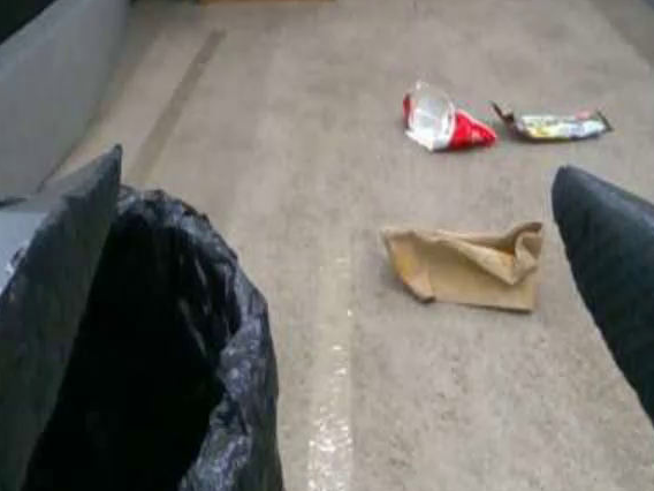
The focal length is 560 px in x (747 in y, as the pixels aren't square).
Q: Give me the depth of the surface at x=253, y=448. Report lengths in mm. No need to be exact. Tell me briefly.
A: Roughly 219 mm.
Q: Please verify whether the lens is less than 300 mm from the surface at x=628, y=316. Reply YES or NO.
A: YES
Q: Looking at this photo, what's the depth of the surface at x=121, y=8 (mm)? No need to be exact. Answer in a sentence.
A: It's roughly 1253 mm from the lens.
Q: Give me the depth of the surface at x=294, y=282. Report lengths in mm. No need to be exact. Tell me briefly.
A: 728 mm from the camera.
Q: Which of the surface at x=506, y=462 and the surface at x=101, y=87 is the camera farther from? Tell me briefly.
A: The surface at x=101, y=87, I'd say.
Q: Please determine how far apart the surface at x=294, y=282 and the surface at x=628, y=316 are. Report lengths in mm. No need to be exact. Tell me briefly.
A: Estimated: 623 mm.
